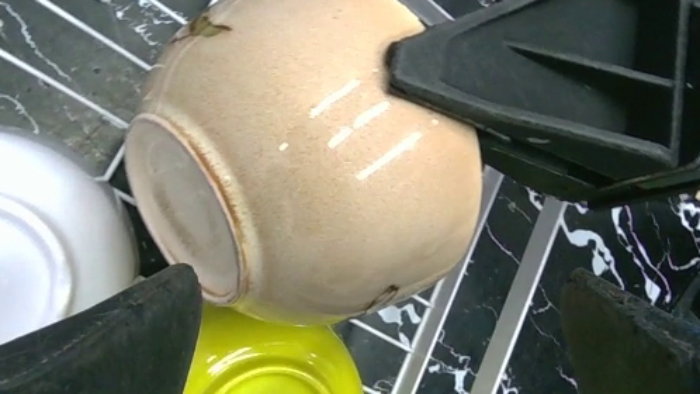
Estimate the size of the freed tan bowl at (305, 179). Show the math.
True size ~ 9.4 cm
Edges: (222, 0), (375, 309)
Size in the image = sqrt((375 - 222)**2 + (309 - 0)**2) = 345 px
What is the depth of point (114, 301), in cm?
11.2
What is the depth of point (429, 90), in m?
0.152
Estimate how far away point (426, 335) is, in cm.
36.7
